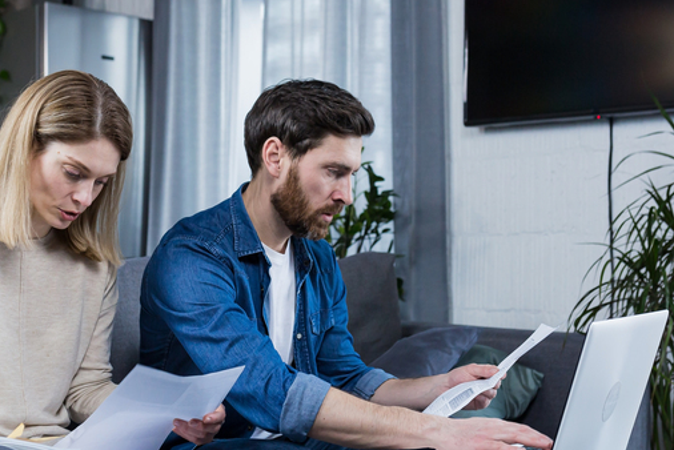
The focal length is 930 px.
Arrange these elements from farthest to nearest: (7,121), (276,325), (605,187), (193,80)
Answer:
(193,80) > (605,187) > (276,325) > (7,121)

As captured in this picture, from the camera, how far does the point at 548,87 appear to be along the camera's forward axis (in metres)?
2.89

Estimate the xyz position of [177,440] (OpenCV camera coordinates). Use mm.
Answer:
(-285, 386, 1657)

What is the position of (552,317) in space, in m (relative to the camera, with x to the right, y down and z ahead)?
(0.66, 0.28, 2.92)

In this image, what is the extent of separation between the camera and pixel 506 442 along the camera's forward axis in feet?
4.43

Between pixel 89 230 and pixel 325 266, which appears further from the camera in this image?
pixel 325 266

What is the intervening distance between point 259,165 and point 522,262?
144cm

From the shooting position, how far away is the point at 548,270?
293cm

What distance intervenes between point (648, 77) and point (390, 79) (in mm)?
843

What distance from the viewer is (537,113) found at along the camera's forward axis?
2899 millimetres

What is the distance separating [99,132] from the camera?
1.47 meters

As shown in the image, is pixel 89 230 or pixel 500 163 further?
pixel 500 163

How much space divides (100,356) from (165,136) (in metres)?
2.34

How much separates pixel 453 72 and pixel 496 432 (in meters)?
1.99

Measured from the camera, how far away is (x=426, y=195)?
308 centimetres

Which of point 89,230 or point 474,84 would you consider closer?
point 89,230

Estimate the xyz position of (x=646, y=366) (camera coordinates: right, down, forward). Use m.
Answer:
(0.45, 0.21, 1.40)

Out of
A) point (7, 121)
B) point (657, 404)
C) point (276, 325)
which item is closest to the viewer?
point (7, 121)

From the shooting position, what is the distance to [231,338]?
149cm

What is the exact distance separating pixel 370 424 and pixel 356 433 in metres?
0.03

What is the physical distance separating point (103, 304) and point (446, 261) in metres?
1.62

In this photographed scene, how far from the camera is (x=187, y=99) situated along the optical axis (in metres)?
3.85

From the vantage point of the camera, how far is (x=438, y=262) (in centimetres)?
307
